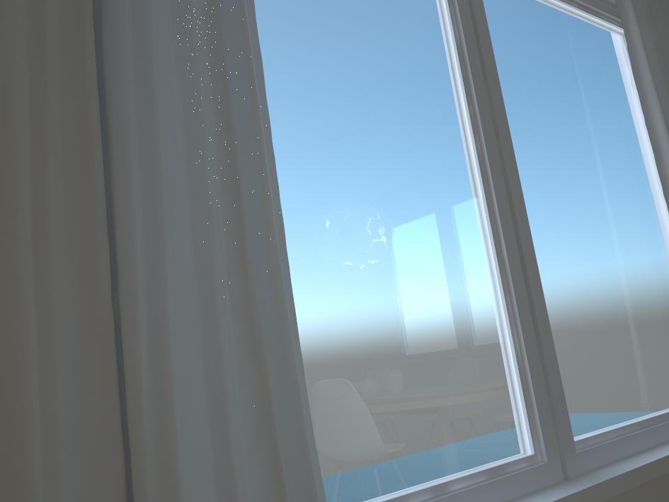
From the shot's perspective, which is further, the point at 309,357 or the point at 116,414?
the point at 309,357

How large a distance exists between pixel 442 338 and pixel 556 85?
1.31 metres

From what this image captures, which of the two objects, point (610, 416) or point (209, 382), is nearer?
point (209, 382)

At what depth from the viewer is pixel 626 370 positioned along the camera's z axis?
232cm

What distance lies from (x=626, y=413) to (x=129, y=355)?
187 centimetres

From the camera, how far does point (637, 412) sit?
230 cm

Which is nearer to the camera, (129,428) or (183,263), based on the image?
(129,428)

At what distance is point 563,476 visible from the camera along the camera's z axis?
1937 mm

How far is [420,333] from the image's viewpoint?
1.73 metres

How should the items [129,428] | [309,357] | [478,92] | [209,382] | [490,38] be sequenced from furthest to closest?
[490,38]
[478,92]
[309,357]
[209,382]
[129,428]

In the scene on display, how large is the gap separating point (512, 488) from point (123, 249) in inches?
50.3

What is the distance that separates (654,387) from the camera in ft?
7.90

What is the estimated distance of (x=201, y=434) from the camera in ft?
3.53

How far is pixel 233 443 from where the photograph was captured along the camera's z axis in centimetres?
110

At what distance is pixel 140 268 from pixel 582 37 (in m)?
2.41

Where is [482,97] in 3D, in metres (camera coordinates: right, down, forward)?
(0.51, -0.52, 2.11)

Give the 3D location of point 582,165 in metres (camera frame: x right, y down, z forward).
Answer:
(0.99, -0.34, 2.48)

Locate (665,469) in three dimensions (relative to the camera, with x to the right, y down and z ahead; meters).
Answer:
(1.06, 0.70, 2.06)

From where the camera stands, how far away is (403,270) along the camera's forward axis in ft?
5.73

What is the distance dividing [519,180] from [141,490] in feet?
5.20

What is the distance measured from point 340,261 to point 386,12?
873mm

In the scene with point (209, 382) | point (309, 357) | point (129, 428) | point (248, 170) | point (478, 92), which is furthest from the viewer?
point (478, 92)

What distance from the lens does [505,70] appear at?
2302 mm
